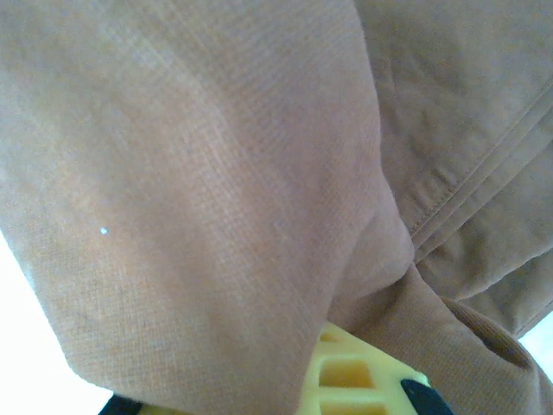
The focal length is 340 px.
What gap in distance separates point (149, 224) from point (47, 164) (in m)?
0.023

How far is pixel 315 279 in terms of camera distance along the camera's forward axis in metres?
0.068

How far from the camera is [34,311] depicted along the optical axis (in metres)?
0.184

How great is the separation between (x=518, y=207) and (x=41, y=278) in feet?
0.586

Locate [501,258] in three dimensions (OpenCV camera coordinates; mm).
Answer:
(99, 21, 148)

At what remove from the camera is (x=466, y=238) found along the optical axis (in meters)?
0.153

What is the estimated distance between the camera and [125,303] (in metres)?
0.063

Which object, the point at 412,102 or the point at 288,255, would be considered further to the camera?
the point at 412,102

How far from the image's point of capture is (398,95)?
0.154 meters

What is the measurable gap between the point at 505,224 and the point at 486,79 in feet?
0.211

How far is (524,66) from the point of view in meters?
0.147

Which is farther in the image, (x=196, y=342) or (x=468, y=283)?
(x=468, y=283)

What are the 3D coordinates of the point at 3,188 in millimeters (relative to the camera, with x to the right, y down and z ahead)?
(-55, -5, 67)

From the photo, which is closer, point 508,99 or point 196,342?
point 196,342

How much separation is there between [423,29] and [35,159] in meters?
0.154

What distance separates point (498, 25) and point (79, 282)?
18.4 cm

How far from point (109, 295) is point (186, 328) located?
0.64 inches

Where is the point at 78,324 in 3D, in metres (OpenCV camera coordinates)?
(-0.037, 0.021, 0.064)

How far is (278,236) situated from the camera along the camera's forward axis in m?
0.062

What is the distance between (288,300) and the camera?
0.065m

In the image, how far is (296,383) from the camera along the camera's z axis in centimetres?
6.2
